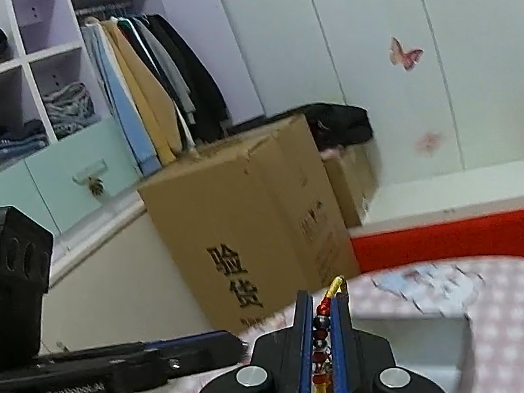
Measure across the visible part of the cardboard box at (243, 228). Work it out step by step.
Actual size ≈ 52.0 cm
Edges: (175, 260), (331, 188)
Size in the image = √((331 − 175)² + (260 − 188)²) = 172 px
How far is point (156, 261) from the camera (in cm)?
108.0
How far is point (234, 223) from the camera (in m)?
0.955
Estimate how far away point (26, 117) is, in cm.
89.0
